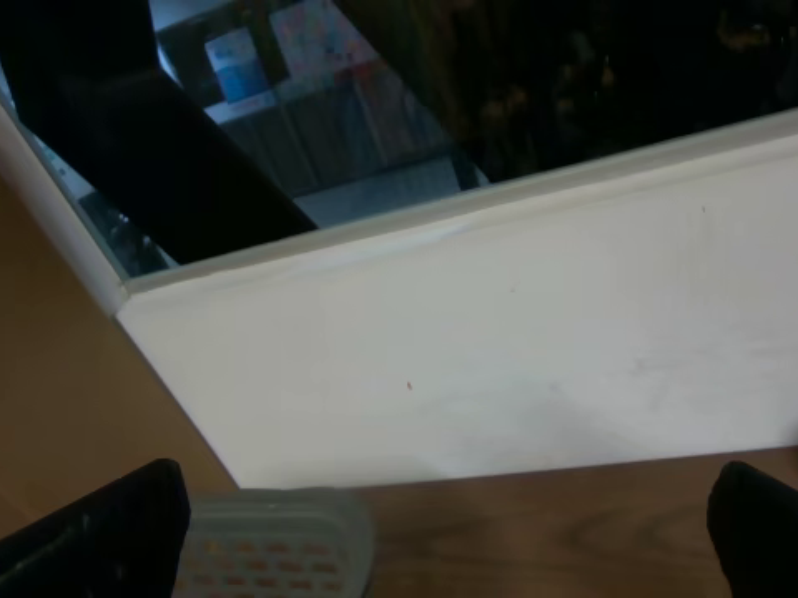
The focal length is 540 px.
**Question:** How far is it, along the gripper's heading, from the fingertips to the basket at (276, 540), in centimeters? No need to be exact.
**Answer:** About 21 cm.

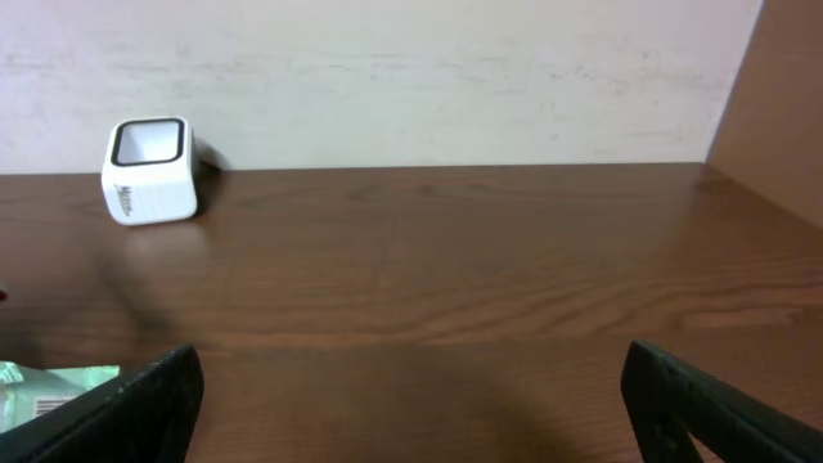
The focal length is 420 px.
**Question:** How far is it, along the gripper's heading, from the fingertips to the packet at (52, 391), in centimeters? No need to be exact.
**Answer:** About 11 cm.

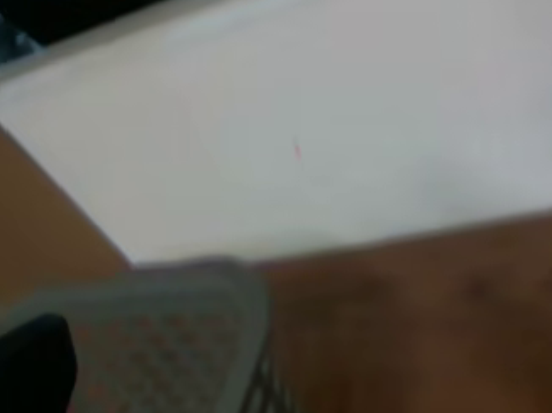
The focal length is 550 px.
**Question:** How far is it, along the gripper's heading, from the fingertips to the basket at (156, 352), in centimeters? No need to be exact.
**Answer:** About 26 cm.

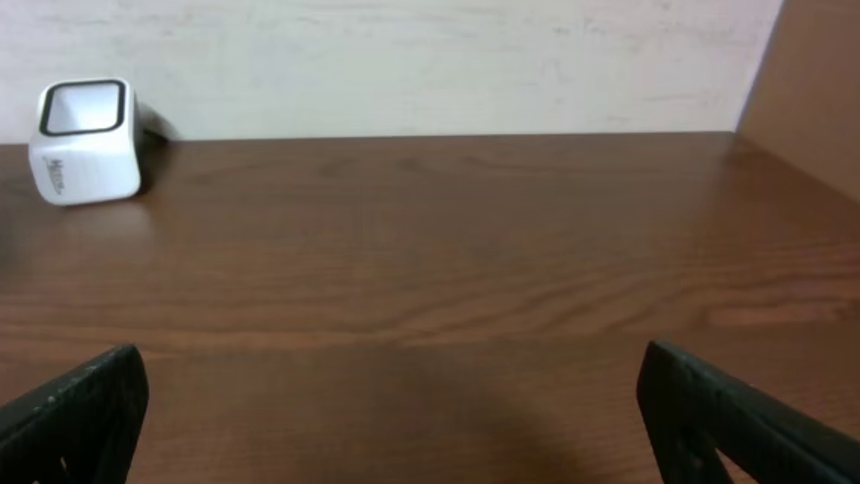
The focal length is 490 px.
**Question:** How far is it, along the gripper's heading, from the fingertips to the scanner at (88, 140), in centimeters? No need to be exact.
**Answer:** About 35 cm.

